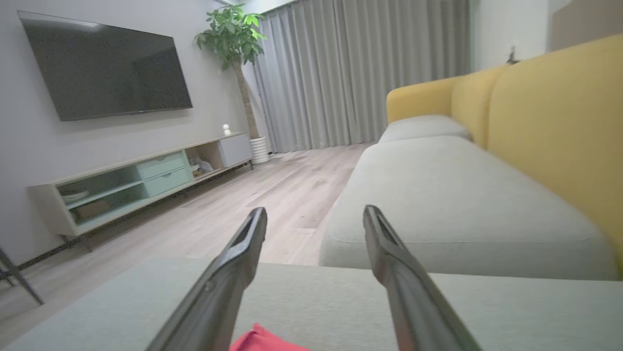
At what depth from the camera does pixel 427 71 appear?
2997mm

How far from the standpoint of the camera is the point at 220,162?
2683mm

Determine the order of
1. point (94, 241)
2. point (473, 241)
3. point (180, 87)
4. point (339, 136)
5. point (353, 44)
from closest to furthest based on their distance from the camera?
point (473, 241) → point (94, 241) → point (180, 87) → point (353, 44) → point (339, 136)

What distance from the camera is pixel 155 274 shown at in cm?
47.4

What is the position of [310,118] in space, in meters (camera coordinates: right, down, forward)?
(-0.025, -1.191, 3.751)

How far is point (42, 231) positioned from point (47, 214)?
0.141 m

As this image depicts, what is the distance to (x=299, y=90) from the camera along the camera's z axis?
365.6cm

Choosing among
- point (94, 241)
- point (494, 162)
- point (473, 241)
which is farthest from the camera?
point (94, 241)

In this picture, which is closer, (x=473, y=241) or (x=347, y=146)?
(x=473, y=241)

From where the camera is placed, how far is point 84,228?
150.8 cm

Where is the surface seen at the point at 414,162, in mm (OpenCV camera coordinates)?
(372, -116, 866)

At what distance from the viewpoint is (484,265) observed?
434 mm

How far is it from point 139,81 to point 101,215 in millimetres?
1228

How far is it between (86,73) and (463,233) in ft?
8.299

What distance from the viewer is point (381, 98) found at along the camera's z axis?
10.823ft

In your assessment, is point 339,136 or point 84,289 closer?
point 84,289

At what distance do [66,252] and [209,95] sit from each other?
6.963 feet

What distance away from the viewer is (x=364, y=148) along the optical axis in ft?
10.408

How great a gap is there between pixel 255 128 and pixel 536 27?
9.771ft

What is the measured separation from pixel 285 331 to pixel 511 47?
2.298 m

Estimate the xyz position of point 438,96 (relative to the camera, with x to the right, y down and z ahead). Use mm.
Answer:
(1226, -946, 2289)

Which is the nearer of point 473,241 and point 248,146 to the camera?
point 473,241

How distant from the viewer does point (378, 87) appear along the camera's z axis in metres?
3.257
